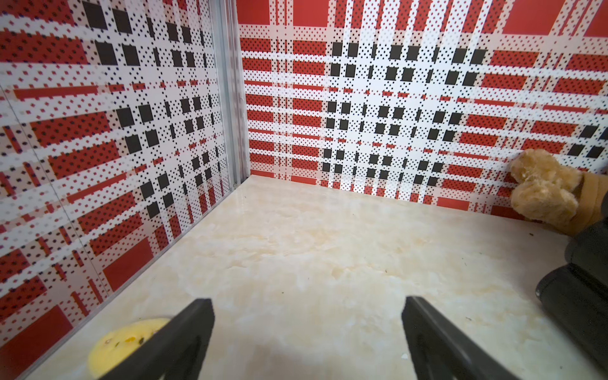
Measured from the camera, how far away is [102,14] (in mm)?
235

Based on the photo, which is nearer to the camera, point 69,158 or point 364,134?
point 69,158

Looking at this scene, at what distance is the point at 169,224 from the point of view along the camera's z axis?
365 millimetres

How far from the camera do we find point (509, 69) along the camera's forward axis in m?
0.380

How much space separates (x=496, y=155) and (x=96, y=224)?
27.05 inches

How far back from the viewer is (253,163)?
57.1cm

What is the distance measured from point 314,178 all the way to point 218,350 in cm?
39.8

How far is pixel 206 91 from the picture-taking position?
1.339 feet

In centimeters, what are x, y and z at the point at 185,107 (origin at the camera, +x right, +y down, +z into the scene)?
(-20.7, -12.9, 36.7)

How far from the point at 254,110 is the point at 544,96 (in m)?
0.575

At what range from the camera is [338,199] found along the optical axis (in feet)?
1.575

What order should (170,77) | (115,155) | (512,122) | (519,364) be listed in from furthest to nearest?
(512,122)
(170,77)
(115,155)
(519,364)

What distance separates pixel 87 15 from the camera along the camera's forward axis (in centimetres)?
22.3

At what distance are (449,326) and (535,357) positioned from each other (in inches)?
10.28

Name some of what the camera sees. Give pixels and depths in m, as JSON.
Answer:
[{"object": "yellow flat toy", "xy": [125, 342], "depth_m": 0.187}]

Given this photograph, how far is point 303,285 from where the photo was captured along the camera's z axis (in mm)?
274

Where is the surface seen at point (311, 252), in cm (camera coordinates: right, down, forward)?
(1.0, 9.3, 32.5)
